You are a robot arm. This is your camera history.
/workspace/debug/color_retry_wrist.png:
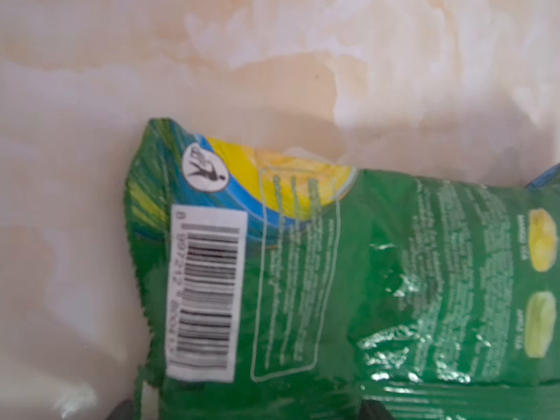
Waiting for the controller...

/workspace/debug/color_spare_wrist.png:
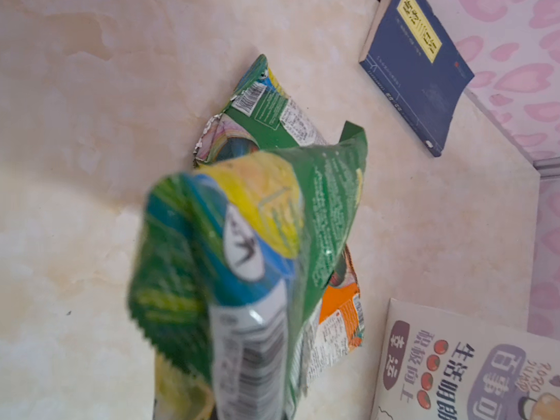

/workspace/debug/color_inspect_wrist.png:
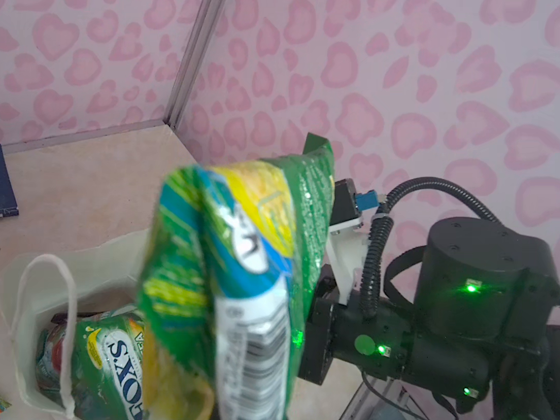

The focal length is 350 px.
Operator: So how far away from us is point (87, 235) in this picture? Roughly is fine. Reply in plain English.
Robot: Measured from the camera, point (87, 235) is 567 mm away.
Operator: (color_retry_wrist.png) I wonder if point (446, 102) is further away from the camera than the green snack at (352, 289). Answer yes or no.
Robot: yes
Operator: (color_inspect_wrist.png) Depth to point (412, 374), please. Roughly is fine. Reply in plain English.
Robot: Along the camera's viewing axis, point (412, 374) is 264 mm out.
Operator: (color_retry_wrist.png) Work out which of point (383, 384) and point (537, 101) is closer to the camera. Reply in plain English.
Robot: Of point (537, 101) and point (383, 384), the one nearer the lens is point (383, 384).
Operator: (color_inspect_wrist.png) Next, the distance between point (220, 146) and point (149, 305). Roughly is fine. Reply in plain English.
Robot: The segment joining point (220, 146) and point (149, 305) has a length of 802 mm.
